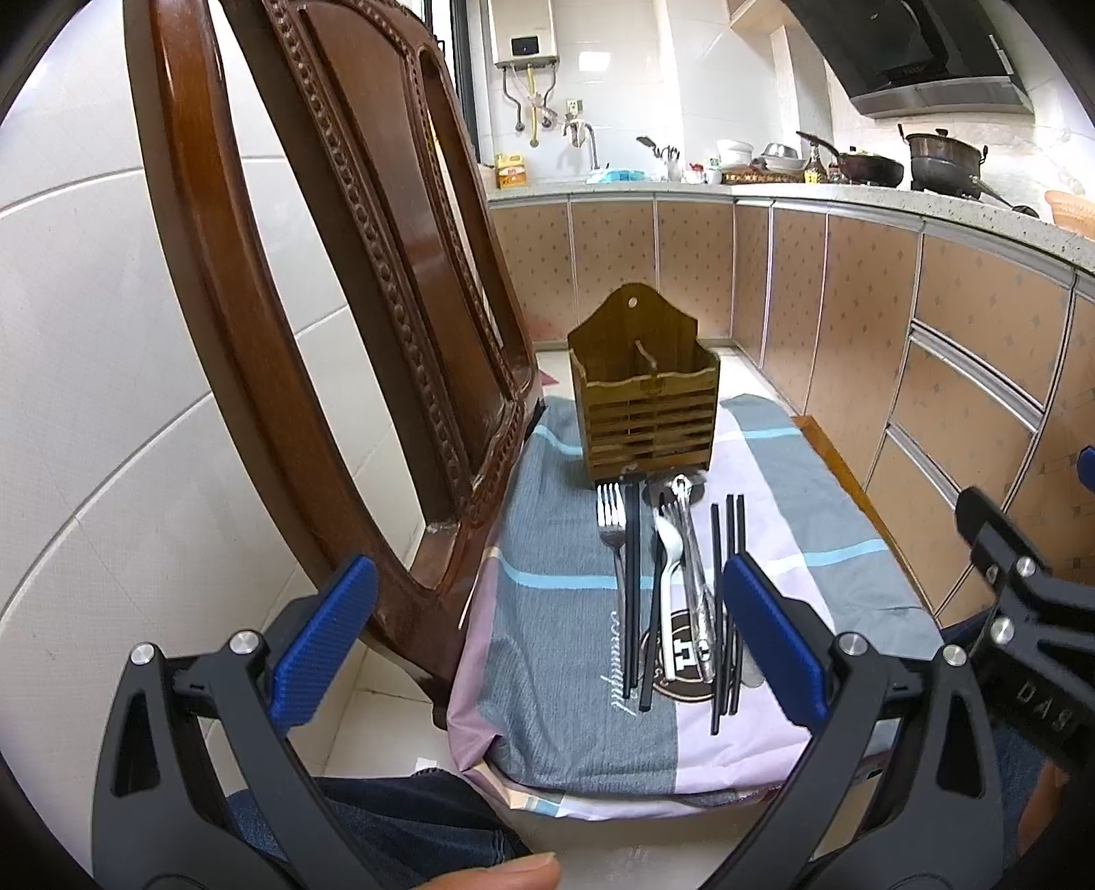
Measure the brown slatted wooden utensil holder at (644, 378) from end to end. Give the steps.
Actual span ≈ 20.0 cm
Endpoints: (635, 283), (657, 470)
Span in the image = √((657 - 635)² + (470 - 283)²) = 188 px
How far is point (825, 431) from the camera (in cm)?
106.3
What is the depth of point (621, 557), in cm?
36.7
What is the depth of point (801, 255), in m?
1.082
